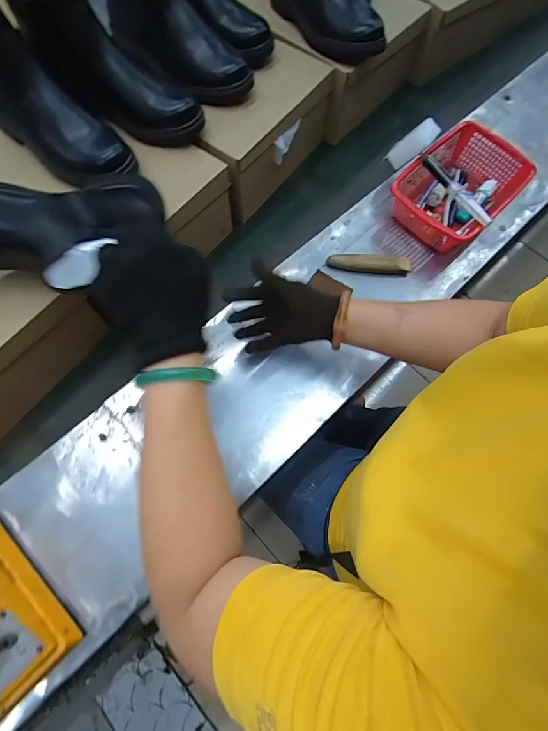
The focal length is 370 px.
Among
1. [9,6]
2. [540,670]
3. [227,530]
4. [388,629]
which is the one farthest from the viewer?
[9,6]

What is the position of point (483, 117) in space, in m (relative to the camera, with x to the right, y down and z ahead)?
(0.414, -0.490, 0.724)

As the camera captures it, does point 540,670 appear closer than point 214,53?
Yes

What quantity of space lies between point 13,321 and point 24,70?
0.962ft

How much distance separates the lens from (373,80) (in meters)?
0.674

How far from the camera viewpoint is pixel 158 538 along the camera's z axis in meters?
0.266

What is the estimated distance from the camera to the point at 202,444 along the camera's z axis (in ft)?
1.001

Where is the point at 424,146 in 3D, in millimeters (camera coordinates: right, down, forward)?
(247, -359, 602)

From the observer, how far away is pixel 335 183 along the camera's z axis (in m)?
0.665

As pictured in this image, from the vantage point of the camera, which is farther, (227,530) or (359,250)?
(359,250)

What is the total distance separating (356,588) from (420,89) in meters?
0.926

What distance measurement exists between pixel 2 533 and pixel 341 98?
835 millimetres

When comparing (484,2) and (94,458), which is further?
(484,2)

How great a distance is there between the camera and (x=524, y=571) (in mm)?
171

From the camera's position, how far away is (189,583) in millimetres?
254

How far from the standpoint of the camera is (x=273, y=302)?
46.9 cm

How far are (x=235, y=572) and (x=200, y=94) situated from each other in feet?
2.019

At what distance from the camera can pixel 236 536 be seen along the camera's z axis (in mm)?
282

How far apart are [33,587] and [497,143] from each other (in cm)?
93.0

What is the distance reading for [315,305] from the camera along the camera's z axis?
1.502 feet

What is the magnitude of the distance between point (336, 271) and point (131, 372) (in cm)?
34.8

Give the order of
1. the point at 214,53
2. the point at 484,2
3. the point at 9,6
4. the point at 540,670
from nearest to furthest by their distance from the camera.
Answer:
the point at 540,670 → the point at 9,6 → the point at 214,53 → the point at 484,2

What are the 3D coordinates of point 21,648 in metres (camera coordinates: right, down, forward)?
(-0.258, 0.289, 0.374)
